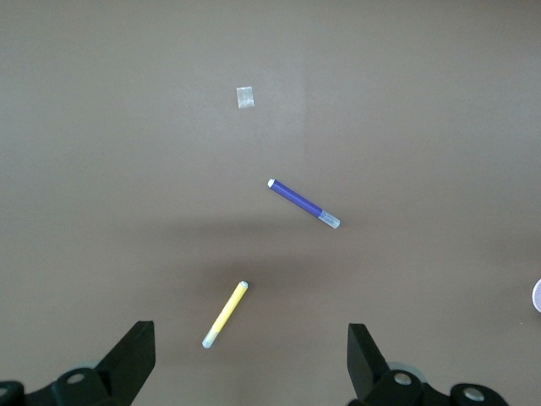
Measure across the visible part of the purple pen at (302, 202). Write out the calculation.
Physical span ≈ 13.4 cm
Endpoints: (269, 181), (338, 225)
Apparent span = √((338 − 269)² + (225 − 181)²) = 82 px
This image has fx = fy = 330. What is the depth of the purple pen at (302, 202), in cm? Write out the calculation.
Distance = focal length × physical span ÷ apparent span = 330 × 13.4 ÷ 82 = 53.9 cm
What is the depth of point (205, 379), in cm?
57.4
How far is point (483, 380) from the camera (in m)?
0.597
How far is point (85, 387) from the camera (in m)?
0.099
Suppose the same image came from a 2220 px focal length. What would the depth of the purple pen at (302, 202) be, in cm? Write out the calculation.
Distance = focal length × physical span ÷ apparent span = 2220 × 13.4 ÷ 82 = 362.8 cm
